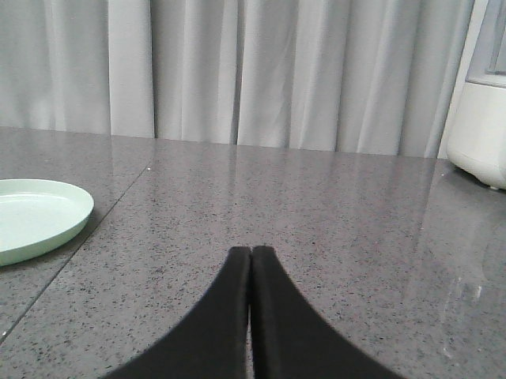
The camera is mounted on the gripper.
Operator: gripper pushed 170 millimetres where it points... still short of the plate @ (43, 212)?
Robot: yes
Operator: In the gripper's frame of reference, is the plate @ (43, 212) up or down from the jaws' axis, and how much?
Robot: The gripper should go 129 millimetres down.
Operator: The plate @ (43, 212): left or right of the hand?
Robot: Looks like left.
